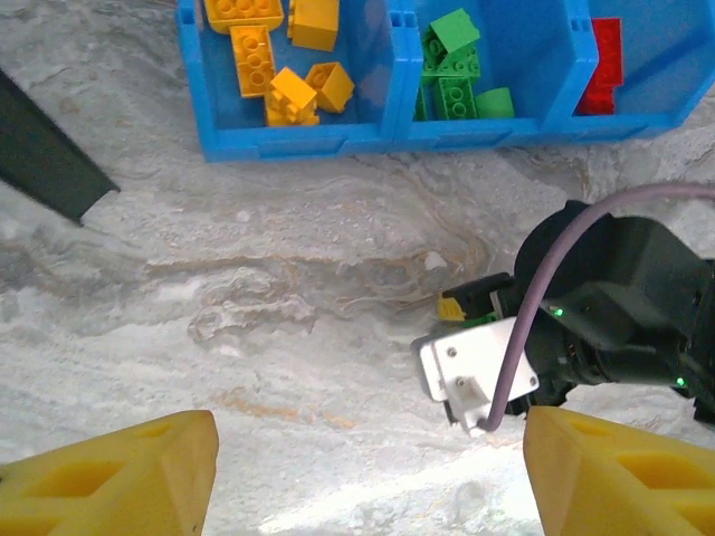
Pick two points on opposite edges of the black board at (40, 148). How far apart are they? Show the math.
True span ≈ 4.3 cm
Endpoints: (7, 182), (60, 128)
Span in the image = √((60 - 7)² + (182 - 128)²) = 76 px
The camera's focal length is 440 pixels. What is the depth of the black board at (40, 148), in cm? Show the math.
Distance = focal length × true span / span in the image = 440 × 4.3 / 76 = 24.9 cm
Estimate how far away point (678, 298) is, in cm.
19.6
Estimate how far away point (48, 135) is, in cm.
24.8
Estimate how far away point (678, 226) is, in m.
0.49
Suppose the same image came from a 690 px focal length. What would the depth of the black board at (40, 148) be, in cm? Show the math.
Distance = focal length × true span / span in the image = 690 × 4.3 / 76 = 39.0 cm
